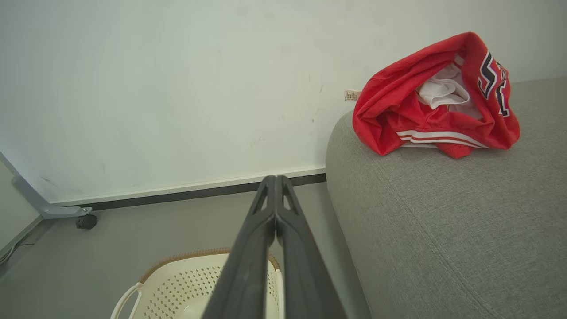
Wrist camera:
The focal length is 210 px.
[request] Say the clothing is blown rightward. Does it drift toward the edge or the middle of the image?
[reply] The edge.
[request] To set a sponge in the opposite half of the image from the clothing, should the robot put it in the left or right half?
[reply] Left.
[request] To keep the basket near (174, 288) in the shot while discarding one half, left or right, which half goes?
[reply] Right.
